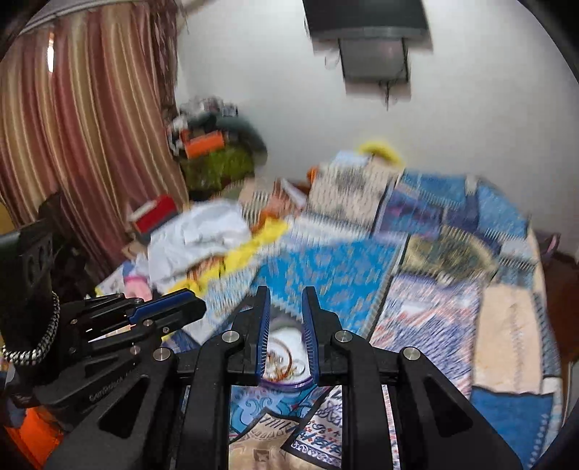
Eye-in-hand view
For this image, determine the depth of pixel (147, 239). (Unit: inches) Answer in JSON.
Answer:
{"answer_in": 41.1}
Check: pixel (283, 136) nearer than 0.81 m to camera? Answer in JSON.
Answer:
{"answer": false}
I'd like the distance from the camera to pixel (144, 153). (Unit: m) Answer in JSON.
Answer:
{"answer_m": 1.449}
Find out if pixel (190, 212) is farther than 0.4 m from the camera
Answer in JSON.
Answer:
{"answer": true}
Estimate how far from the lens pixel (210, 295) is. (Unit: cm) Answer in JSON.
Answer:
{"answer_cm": 40.8}
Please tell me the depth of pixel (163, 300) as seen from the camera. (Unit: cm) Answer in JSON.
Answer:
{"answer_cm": 14.8}
